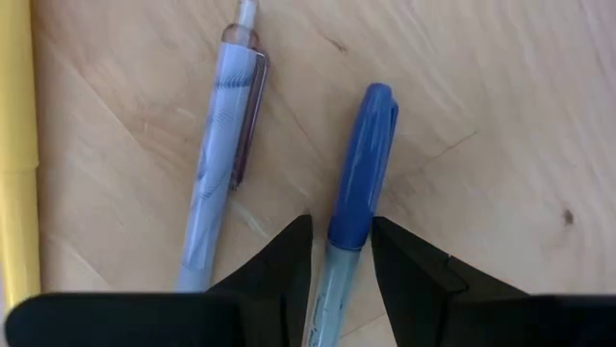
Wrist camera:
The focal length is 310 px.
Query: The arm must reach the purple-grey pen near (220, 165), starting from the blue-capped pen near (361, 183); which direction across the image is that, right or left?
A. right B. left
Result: B.
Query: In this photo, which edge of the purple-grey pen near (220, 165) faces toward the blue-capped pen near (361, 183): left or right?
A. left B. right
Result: B.
